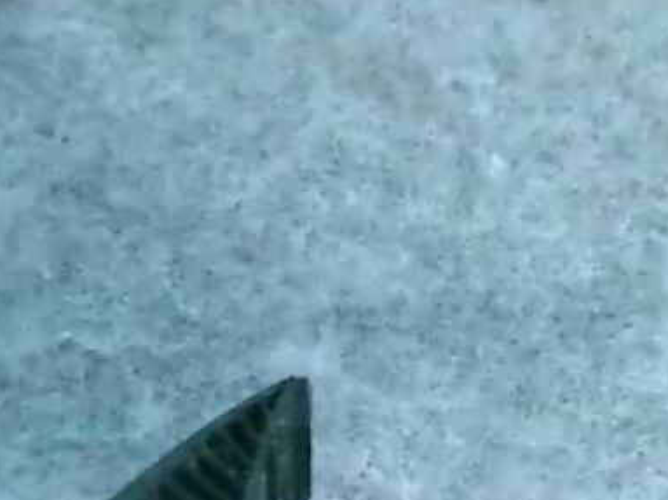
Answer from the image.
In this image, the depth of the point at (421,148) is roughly 14.2cm.
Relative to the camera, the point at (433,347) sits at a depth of 13.8cm.
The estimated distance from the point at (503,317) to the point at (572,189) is 2.7cm.
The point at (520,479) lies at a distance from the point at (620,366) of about 2.7cm.
